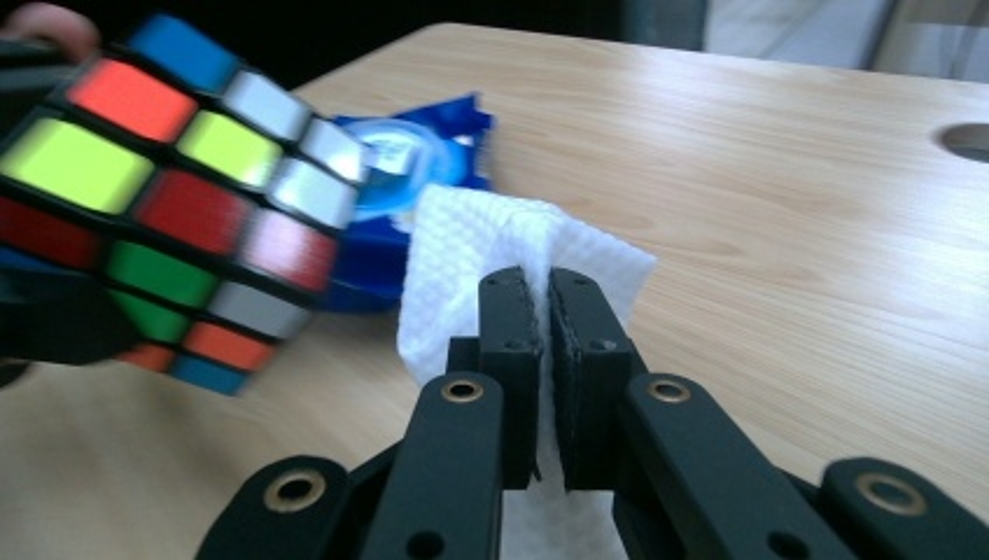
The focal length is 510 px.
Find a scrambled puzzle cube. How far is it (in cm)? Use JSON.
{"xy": [183, 180], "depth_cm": 9.9}
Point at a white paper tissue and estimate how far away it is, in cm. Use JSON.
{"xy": [486, 232], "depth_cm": 12.9}
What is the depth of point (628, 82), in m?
0.43
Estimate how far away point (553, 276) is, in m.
0.10
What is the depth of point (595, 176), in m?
0.33
